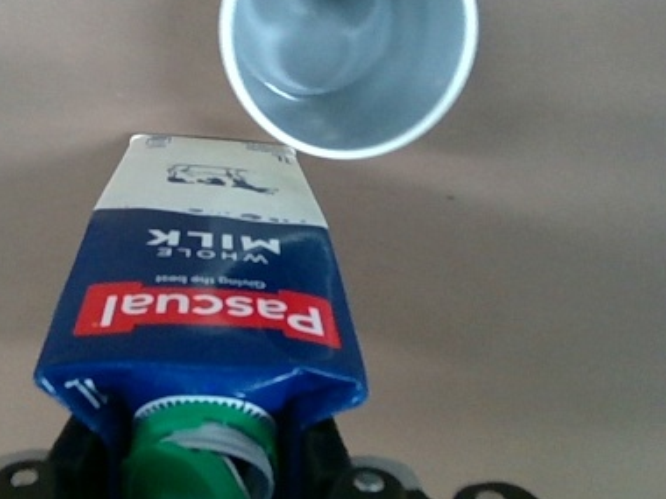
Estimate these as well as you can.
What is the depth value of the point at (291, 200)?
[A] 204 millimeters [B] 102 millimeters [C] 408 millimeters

A

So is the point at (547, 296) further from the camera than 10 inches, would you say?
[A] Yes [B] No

A

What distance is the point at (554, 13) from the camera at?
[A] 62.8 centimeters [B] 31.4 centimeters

B

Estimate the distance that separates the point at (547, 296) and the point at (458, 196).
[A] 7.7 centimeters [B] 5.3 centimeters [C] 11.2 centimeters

A

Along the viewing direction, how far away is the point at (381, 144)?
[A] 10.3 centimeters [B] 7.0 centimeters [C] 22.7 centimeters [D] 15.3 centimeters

C

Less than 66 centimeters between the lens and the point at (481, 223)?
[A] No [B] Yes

B

